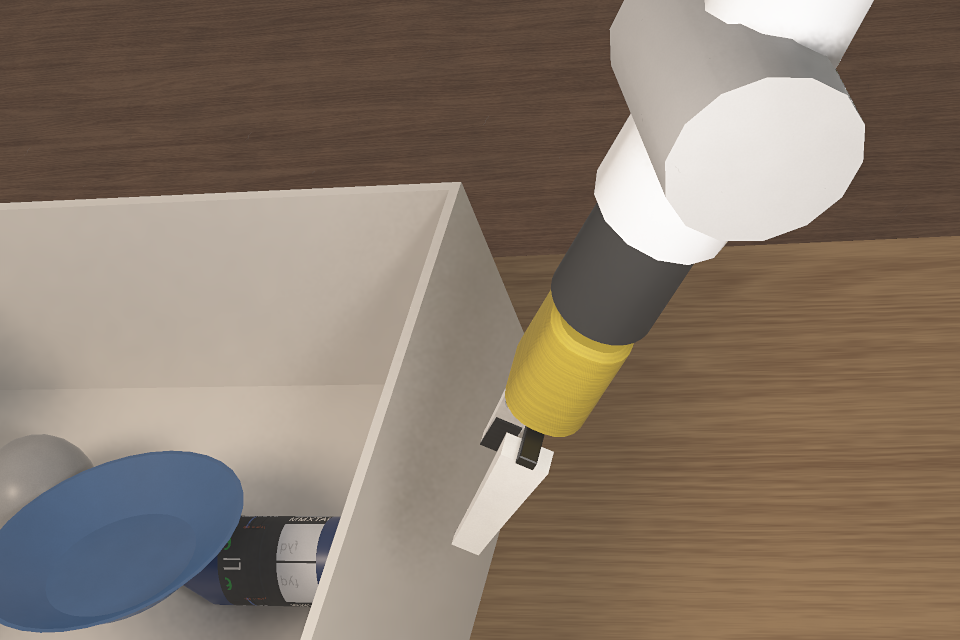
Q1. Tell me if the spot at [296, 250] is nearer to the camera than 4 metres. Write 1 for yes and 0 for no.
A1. 1

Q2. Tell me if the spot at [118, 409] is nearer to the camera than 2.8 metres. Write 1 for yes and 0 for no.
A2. 1

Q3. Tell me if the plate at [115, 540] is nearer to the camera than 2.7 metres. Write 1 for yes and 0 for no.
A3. 1

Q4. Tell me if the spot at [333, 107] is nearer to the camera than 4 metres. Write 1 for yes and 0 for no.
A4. 1

